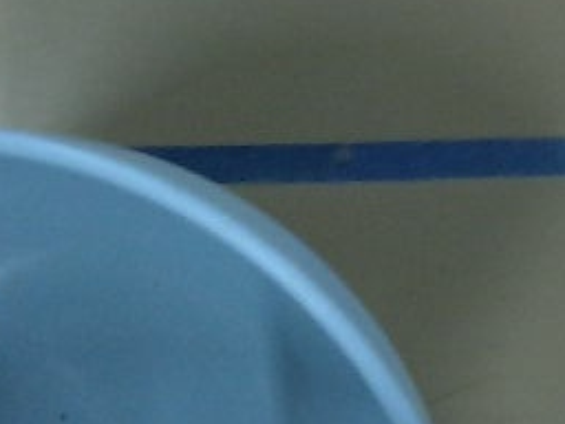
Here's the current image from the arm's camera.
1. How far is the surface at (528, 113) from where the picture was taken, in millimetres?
253
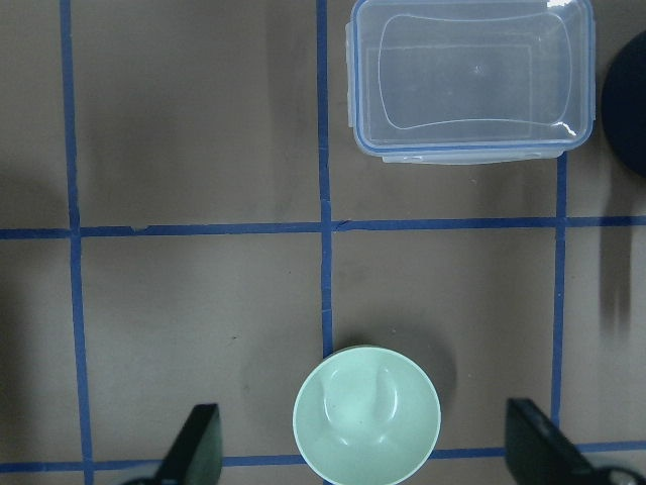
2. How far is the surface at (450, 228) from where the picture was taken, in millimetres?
469
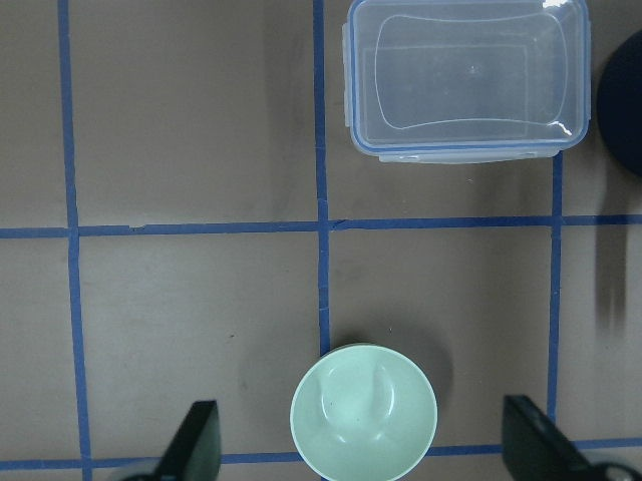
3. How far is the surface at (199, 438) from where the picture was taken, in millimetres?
123
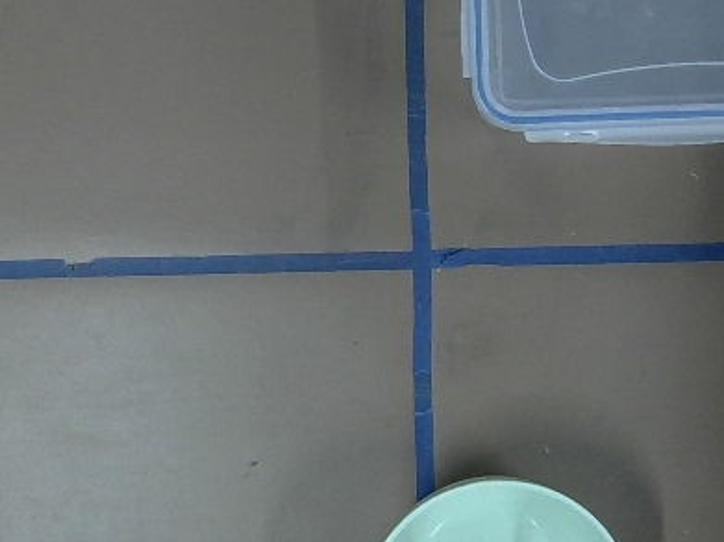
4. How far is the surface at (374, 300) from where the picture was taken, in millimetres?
465
